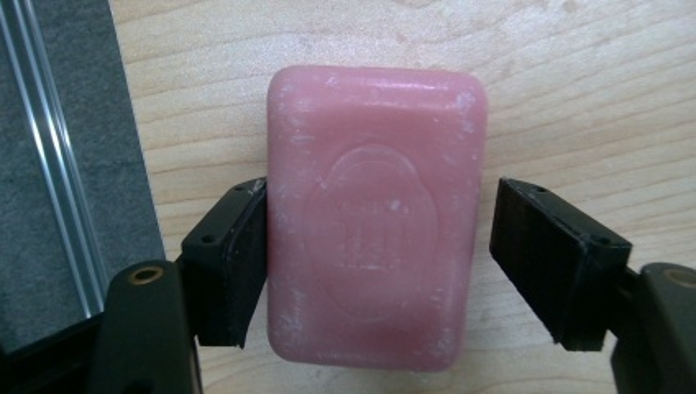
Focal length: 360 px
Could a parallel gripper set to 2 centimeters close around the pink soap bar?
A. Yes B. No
B.
